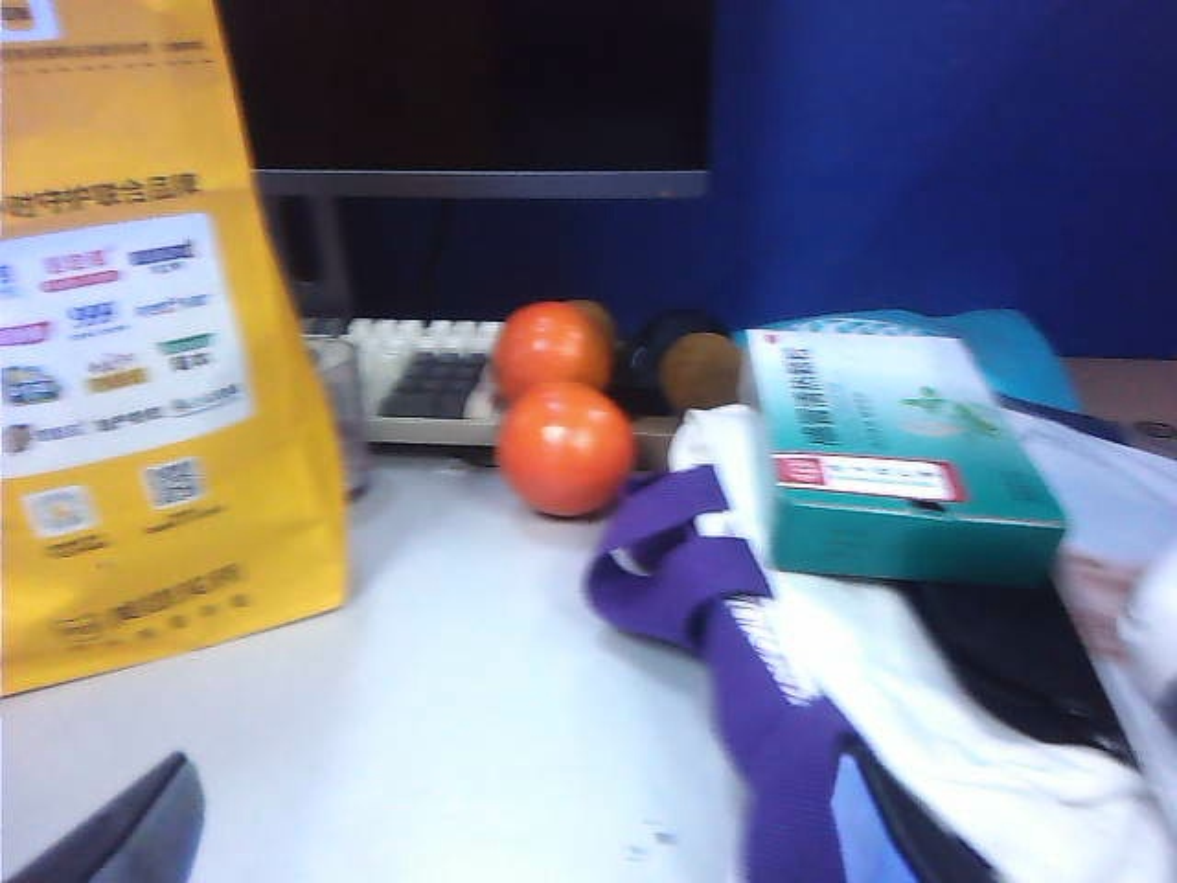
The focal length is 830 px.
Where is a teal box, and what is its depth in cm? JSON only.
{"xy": [891, 453], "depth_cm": 34.2}
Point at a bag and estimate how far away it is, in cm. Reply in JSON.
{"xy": [149, 348], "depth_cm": 31.7}
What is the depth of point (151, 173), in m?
0.297
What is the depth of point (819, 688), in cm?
28.7
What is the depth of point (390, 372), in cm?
58.9
